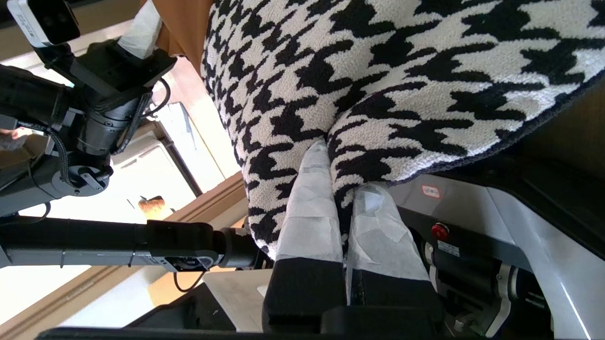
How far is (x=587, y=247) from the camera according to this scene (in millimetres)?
344

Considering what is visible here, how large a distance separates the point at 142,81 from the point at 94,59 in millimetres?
45

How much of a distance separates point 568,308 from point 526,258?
0.08 metres

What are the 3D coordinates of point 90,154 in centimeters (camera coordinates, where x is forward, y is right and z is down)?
(38.8, -26.2, -1.9)

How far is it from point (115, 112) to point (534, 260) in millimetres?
541

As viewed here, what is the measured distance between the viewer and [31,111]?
33.9cm

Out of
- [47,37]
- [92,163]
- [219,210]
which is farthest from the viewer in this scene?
[219,210]

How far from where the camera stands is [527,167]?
1.291ft

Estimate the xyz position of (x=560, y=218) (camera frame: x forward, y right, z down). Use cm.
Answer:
(35.8, 30.4, 5.7)

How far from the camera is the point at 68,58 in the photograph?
32.4 cm

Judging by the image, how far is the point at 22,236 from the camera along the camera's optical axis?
0.43 metres

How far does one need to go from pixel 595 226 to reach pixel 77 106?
0.61 metres

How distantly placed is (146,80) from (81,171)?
16.0 cm

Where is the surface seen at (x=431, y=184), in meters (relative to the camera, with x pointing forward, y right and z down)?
(0.471, 0.197, 0.023)

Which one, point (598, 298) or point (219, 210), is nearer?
point (598, 298)

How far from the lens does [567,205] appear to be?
14.31 inches

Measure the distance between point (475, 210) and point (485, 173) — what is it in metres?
0.06

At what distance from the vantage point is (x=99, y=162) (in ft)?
1.30

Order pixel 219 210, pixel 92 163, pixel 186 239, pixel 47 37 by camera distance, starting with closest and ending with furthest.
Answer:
pixel 47 37 → pixel 92 163 → pixel 186 239 → pixel 219 210

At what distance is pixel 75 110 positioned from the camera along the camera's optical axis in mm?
350

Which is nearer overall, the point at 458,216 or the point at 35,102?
the point at 35,102

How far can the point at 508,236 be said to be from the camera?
412 mm

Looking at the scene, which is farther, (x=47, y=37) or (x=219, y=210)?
(x=219, y=210)
